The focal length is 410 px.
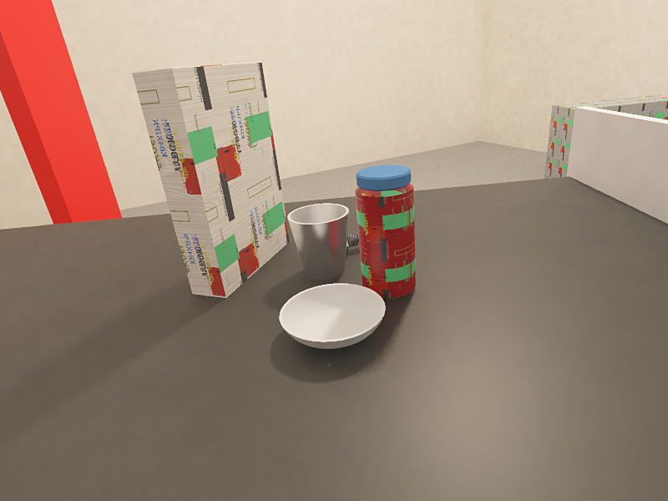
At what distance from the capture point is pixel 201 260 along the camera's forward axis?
1.756 feet

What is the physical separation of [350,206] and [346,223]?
299 millimetres

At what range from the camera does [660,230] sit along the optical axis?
0.607 m

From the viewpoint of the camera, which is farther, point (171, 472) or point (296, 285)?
point (296, 285)

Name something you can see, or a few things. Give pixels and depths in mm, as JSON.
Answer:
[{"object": "bowl", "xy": [332, 315], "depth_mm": 479}, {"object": "cup", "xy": [321, 239], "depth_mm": 535}, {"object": "jar", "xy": [387, 230], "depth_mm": 461}, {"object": "box", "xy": [216, 169], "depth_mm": 513}]

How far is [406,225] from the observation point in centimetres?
46.6

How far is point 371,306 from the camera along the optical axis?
46.6cm

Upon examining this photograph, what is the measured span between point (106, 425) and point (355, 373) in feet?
0.735

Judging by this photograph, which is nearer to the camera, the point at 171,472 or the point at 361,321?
the point at 171,472

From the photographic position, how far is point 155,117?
18.39 inches

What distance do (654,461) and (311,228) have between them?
388 mm

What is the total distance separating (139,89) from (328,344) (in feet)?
1.137

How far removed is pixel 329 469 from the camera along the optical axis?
0.301 m

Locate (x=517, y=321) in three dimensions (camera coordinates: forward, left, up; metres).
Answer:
(0.441, -0.195, -0.075)

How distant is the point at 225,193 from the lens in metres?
0.531

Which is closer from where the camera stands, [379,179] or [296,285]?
[379,179]

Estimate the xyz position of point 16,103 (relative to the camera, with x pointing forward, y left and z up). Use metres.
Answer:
(1.441, 1.105, 0.513)

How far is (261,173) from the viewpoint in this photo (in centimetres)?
61.0
